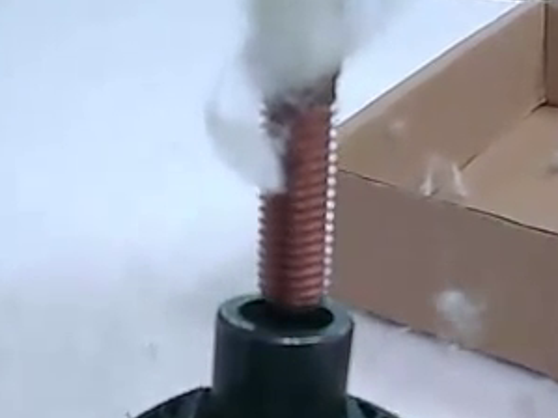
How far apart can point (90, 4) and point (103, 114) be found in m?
0.20

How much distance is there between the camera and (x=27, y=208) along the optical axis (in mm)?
334

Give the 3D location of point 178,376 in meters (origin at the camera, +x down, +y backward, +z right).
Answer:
(0.046, -0.229, -0.028)

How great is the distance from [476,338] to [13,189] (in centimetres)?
21.7

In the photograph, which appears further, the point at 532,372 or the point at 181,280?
the point at 181,280

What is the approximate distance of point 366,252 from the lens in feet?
0.71

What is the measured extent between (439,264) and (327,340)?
93 mm

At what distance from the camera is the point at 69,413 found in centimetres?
22.0

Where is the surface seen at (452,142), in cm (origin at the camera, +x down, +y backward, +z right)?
(-2.2, -28.5, 5.8)

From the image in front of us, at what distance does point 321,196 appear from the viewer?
11.6 centimetres

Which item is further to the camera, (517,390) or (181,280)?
(181,280)

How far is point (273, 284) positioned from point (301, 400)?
1.7 cm

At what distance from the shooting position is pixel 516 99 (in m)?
0.32

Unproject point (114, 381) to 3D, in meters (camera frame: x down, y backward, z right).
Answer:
(0.048, -0.231, -0.045)

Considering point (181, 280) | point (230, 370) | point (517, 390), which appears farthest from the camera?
point (181, 280)

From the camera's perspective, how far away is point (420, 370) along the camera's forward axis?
0.21 meters

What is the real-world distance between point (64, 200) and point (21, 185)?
0.091 ft

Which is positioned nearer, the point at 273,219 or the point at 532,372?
the point at 273,219

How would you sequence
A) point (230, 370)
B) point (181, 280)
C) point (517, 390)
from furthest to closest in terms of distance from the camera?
point (181, 280)
point (517, 390)
point (230, 370)

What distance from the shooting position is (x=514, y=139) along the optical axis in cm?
31.3

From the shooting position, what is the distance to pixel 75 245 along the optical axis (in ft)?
0.99

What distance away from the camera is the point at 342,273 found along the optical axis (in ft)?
0.74

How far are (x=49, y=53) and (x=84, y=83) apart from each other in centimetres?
6.7
